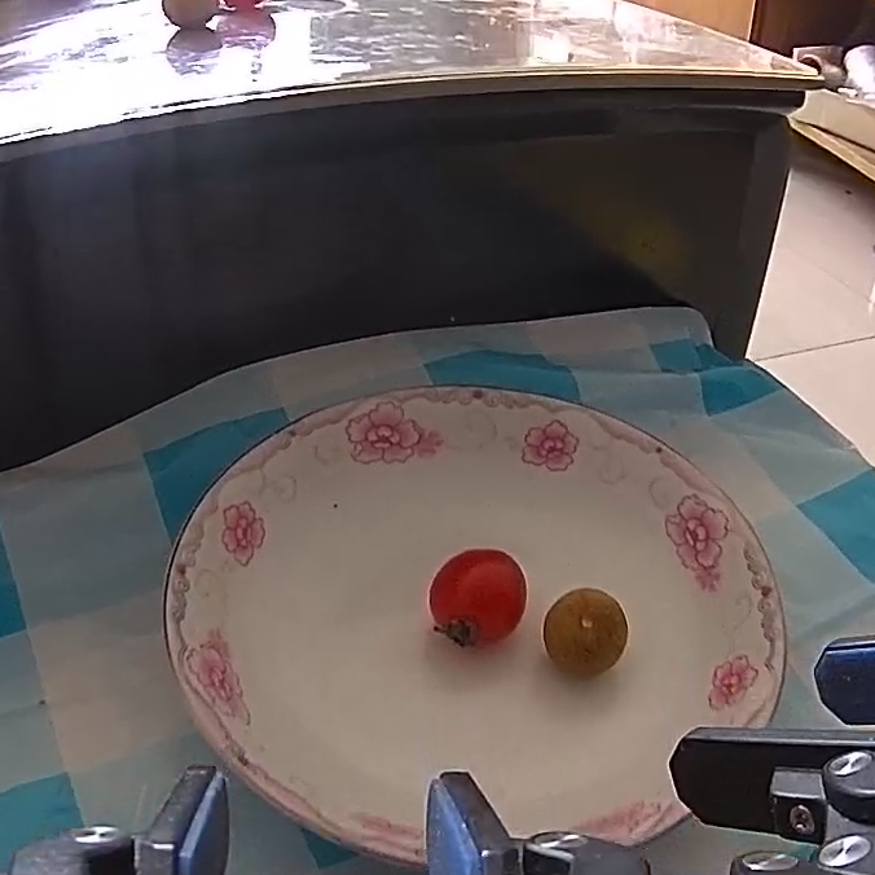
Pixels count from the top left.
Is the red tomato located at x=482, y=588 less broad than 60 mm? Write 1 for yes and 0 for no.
1
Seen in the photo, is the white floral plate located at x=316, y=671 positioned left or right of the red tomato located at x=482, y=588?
left
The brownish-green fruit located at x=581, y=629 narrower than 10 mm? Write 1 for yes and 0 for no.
0
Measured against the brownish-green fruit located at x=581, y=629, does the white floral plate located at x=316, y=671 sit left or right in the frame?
left
